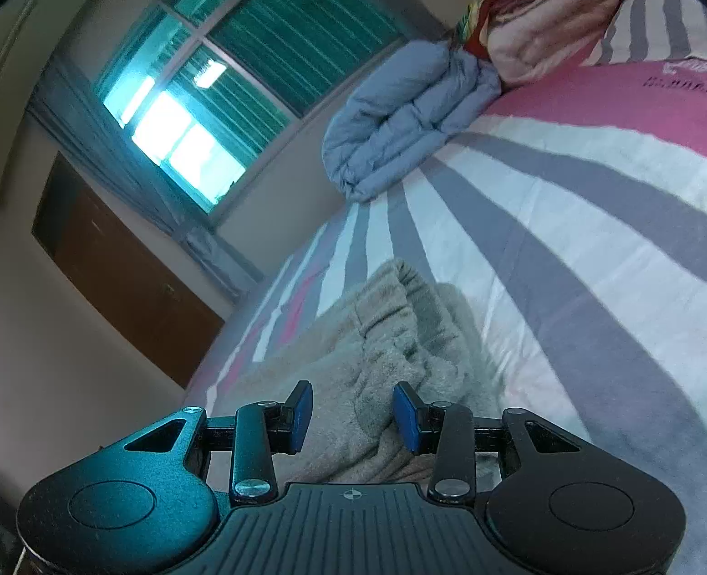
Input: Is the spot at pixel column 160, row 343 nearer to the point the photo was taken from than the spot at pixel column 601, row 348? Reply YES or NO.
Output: NO.
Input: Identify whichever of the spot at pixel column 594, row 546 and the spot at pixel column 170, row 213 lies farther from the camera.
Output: The spot at pixel column 170, row 213.
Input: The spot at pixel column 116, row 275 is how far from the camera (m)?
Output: 1.84 metres.
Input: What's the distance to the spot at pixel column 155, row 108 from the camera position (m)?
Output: 1.58 metres.
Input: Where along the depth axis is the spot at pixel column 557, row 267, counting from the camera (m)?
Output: 0.21 metres.
